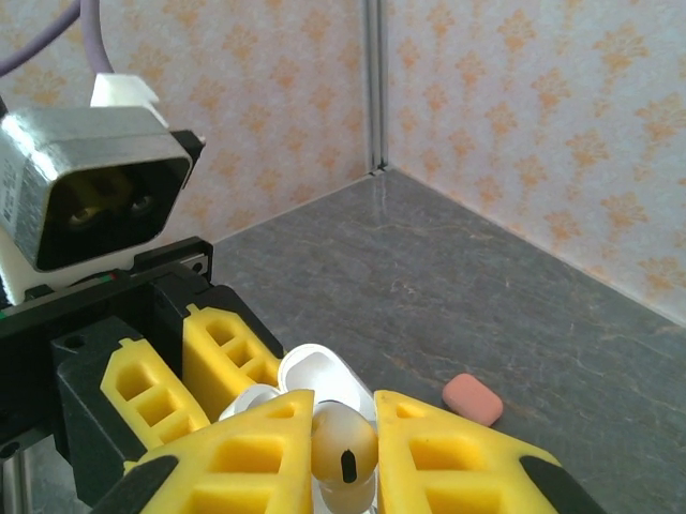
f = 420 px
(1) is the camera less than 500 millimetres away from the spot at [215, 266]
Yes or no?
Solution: no
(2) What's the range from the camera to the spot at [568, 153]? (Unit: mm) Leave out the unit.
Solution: 579
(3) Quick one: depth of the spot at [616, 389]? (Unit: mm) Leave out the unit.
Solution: 457
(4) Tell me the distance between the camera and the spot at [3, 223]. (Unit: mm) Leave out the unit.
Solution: 116
